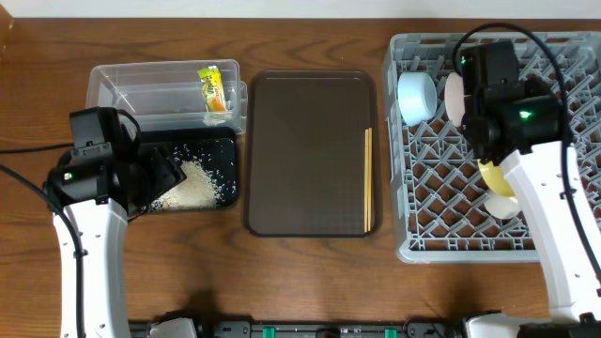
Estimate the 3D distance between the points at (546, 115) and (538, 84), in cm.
14.6
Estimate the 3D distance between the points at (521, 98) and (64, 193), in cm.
54.0
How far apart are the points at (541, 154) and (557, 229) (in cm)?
7.9
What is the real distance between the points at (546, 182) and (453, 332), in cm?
36.6
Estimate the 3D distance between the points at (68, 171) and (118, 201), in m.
0.07
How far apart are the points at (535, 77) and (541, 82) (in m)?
0.01
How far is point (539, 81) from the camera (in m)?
0.58
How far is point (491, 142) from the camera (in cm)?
48.0
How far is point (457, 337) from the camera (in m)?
0.70
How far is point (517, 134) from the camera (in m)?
0.46
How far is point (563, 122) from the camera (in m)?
0.46
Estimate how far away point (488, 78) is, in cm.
51.3
